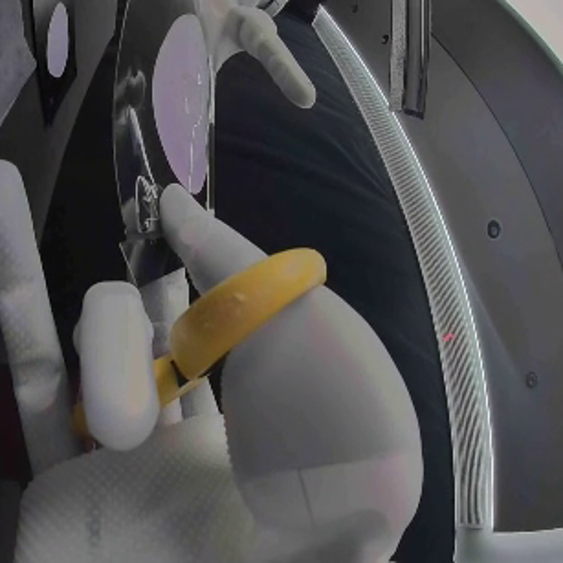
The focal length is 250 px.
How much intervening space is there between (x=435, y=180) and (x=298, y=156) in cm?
88.4

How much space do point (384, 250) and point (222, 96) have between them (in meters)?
1.12

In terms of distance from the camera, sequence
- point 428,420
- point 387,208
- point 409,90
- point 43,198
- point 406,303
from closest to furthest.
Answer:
point 43,198, point 409,90, point 428,420, point 406,303, point 387,208

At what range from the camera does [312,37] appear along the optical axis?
7.040 feet

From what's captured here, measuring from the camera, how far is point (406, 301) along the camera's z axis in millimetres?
1317

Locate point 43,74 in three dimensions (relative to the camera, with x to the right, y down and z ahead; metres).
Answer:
(-0.264, -0.210, 0.162)

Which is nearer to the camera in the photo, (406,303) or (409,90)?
(409,90)

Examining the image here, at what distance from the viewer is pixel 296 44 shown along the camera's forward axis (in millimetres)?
1865

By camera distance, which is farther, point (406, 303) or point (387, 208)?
point (387, 208)

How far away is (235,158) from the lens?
1.09 meters

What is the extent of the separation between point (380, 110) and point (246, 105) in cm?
112.0

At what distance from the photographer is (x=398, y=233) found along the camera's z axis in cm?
154.5

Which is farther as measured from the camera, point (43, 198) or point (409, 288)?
point (409, 288)

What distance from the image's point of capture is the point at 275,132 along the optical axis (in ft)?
4.22

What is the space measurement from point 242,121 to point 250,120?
0.05m

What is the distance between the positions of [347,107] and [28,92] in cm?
214.4

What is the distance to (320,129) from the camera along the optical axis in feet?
4.98

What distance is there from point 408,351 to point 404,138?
3.837ft

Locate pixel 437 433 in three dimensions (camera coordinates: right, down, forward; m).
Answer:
(0.833, 0.592, 1.070)

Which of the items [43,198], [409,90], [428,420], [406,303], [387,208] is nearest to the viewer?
[43,198]

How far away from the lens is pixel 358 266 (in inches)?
48.28

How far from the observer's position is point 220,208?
959mm

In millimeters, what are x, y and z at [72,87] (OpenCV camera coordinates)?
(-319, -268, 258)
